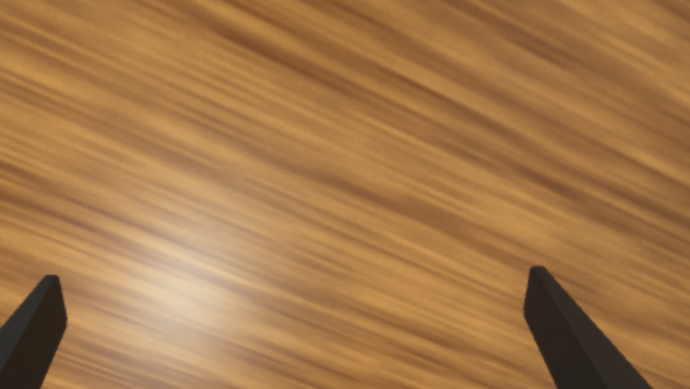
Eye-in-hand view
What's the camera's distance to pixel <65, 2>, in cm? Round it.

21

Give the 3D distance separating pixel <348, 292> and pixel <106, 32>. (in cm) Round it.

12

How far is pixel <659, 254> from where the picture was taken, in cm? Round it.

25

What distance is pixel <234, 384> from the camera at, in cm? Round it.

27

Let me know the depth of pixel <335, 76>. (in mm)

219

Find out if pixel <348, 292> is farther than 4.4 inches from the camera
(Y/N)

Y

